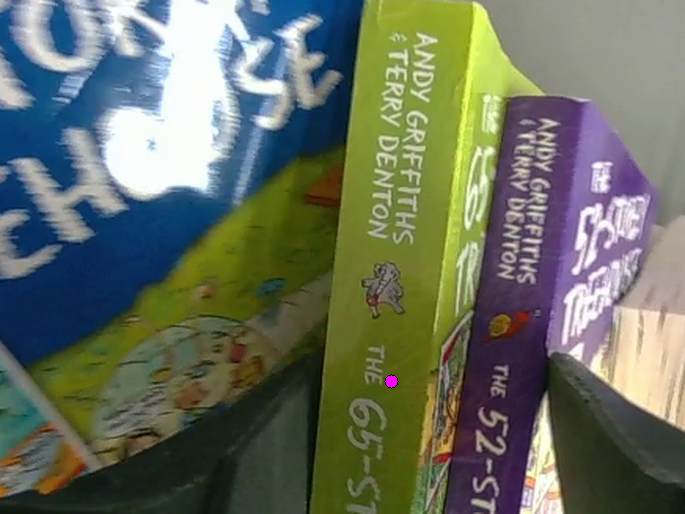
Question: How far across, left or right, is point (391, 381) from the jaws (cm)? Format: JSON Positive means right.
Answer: {"right_cm": -0.8}

